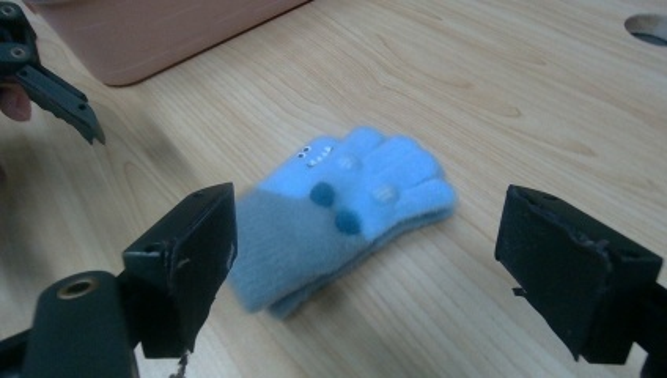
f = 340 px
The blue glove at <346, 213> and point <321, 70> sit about 0.153 meters from each other.
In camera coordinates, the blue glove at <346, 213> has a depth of 0.170 meters.
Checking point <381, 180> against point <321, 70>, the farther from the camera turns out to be point <321, 70>.
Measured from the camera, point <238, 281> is 0.143 meters away.
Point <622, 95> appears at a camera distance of 0.242 meters.
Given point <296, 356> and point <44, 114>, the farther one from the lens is point <44, 114>.
